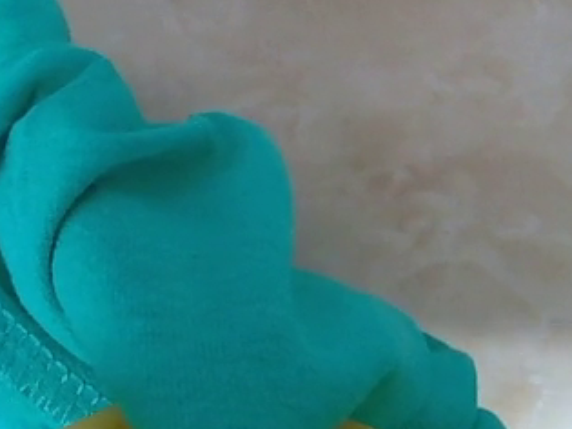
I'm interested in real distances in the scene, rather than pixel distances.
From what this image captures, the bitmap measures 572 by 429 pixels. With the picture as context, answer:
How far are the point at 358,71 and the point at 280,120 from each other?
32 millimetres

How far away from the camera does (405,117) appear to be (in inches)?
9.69

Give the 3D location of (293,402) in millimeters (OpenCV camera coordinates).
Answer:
(1, 20, 80)

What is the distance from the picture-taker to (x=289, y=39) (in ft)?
0.845

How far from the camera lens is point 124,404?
3.05 inches

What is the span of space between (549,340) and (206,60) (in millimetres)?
148

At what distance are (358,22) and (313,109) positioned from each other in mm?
35

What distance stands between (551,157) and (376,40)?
68 mm

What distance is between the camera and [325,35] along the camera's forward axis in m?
0.255

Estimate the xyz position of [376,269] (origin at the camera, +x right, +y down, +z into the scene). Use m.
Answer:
(0.029, 0.018, 0.242)

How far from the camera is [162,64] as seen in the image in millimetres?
267

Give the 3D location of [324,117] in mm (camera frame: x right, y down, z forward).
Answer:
(13, -34, 252)

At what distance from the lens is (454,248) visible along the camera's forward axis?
238 mm

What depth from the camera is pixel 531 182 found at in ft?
0.774

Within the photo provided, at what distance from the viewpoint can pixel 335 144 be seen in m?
0.250

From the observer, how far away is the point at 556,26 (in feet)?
0.787
